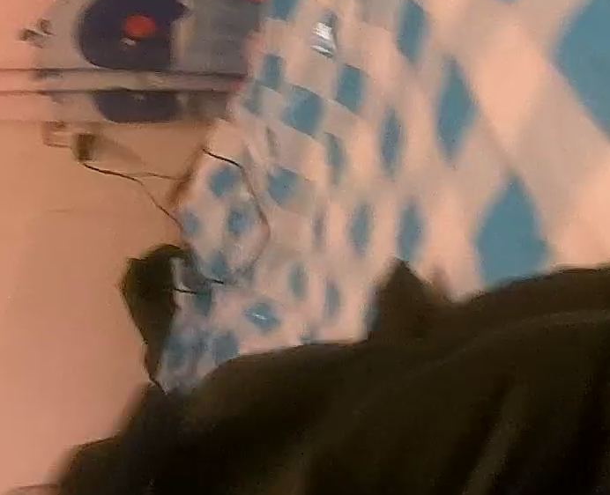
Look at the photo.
<question>Camera-to-spot at (171, 88) range? Answer in mm. Answer in a sentence.</question>
<answer>Seen from the camera, the spot at (171, 88) lies at a depth of 1088 millimetres.</answer>
<question>is the spot at (78, 229) closer than 900 millimetres to the camera
True or false?</question>
<answer>false</answer>
<question>Could you estimate how far the spot at (268, 299) is from the camera? Answer in mm. Answer in a sentence.</question>
<answer>Along the camera's viewing axis, the spot at (268, 299) is 877 millimetres out.</answer>
<question>Estimate depth: the spot at (114, 306). Answer in mm. Answer in a sentence.</question>
<answer>The depth at the spot at (114, 306) is 1386 millimetres.</answer>
